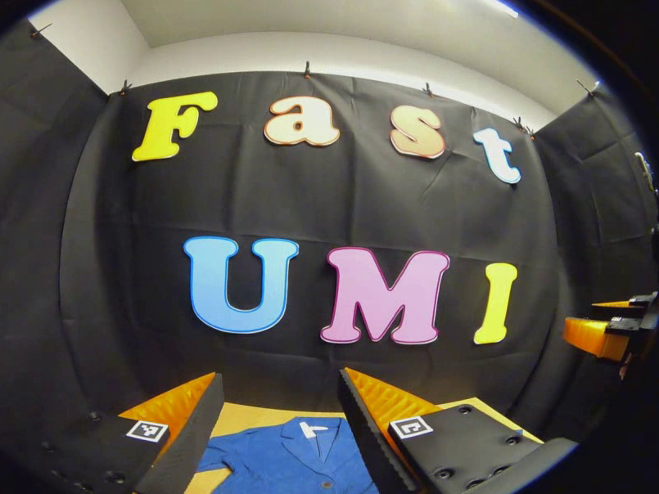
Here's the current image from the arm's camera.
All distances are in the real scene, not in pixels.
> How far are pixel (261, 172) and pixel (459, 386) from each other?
1.027 metres
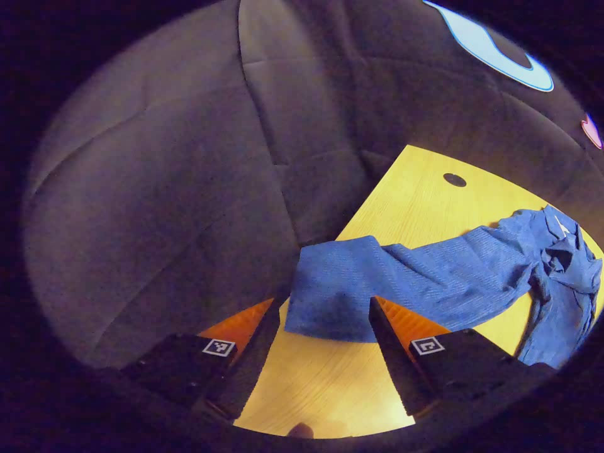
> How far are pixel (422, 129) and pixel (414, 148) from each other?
0.068 metres
